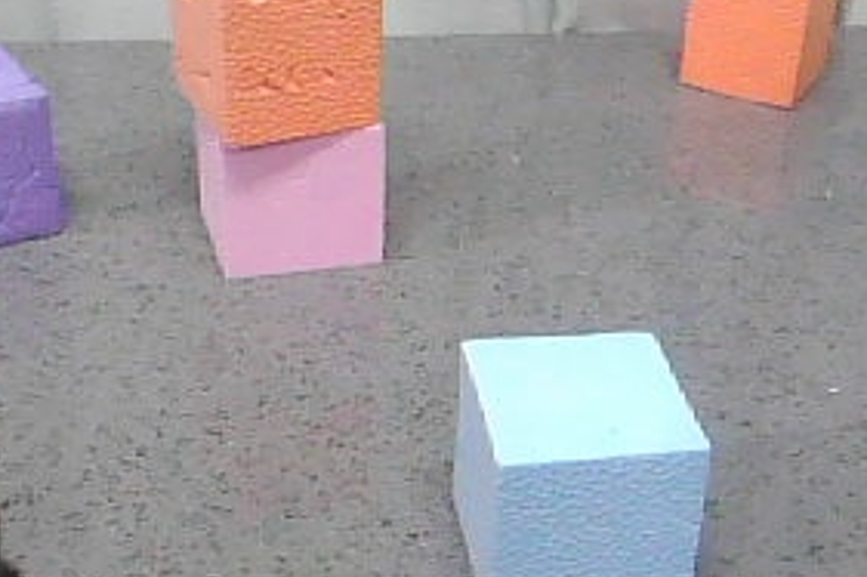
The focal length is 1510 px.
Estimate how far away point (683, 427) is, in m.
0.41
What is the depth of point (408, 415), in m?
0.51
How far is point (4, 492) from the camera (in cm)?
46.2
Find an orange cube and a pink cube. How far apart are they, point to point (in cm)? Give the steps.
Orange cube: at (766, 1), depth ≈ 72.6 cm
Pink cube: at (288, 208), depth ≈ 56.9 cm
Difference across the image ≈ 23.3 cm
Depth difference = 72.6 - 56.9 = 15.7 cm
Total distance = √(difference across the image² + depth difference²) = √(23.3² + 15.7²) = 28.1 cm
